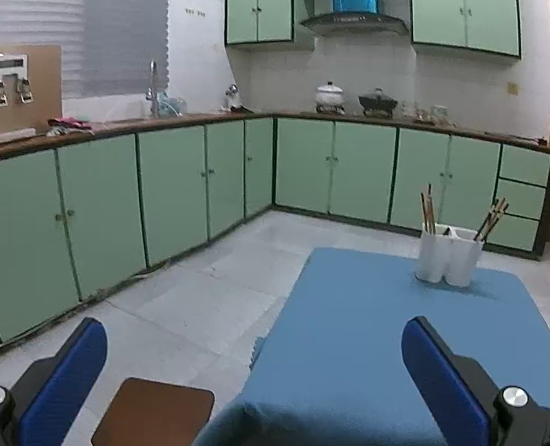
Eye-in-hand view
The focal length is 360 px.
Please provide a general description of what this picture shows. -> The picture shows a kitchen with green cabinets along two walls, a blue-covered table holding a white container of thin sticks, and two blue-padded gripper fingers in the foreground.
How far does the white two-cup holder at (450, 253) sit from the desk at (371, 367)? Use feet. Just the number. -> 1.2
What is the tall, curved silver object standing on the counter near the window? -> It is a faucet.
